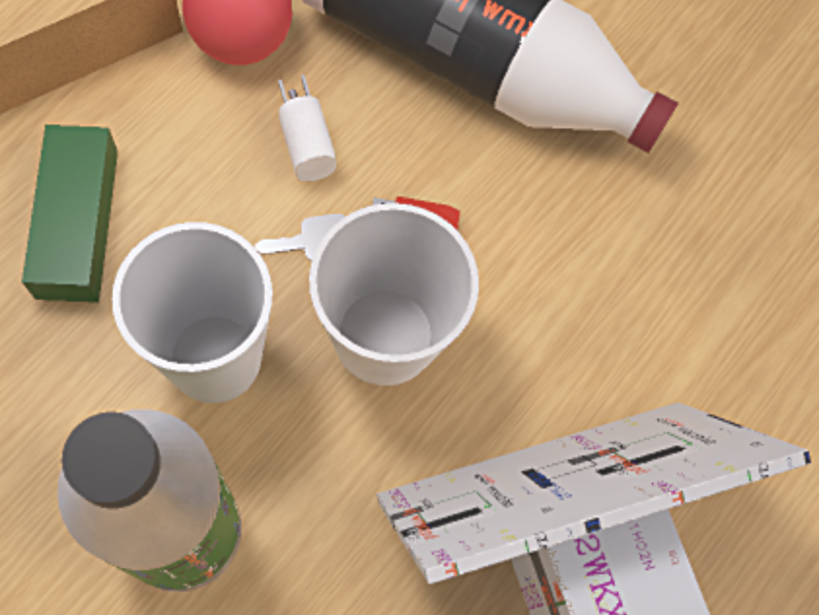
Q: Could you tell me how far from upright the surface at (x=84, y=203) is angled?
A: 90°
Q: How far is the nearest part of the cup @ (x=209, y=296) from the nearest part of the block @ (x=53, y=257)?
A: 4 cm
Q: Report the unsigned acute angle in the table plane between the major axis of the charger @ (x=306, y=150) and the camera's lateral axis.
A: 73°
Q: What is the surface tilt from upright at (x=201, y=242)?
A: 7°
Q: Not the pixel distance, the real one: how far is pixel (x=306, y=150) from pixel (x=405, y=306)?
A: 10 cm
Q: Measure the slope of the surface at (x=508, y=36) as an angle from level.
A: 27°
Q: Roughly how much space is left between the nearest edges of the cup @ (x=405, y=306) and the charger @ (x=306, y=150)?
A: 7 cm
